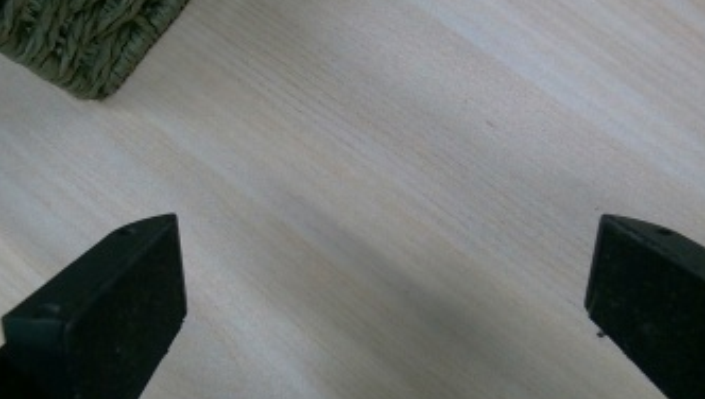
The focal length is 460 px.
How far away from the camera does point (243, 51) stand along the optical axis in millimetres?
171

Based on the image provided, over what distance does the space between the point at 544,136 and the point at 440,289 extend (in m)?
0.07

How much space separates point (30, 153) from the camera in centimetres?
17.0

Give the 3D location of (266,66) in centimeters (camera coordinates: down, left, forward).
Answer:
(-4.9, 3.2, 16.9)

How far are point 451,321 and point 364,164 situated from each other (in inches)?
2.42

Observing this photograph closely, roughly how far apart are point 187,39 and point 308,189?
74mm

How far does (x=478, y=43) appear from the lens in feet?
0.55

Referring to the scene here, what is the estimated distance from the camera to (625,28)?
0.17m

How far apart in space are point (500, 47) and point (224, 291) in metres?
0.13

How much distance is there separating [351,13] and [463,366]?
13.1cm

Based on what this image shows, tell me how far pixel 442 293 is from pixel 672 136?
0.314 ft

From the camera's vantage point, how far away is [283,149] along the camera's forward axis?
166 millimetres

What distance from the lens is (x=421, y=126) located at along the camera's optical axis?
16.4cm

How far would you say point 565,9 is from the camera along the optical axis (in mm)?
167

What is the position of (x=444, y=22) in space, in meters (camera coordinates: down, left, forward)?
(-0.064, -0.034, 0.169)

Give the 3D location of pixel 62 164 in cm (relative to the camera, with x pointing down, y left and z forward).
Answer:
(-1.3, 10.7, 16.9)

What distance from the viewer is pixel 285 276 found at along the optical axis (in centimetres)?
16.0

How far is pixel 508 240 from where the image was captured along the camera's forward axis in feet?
0.52
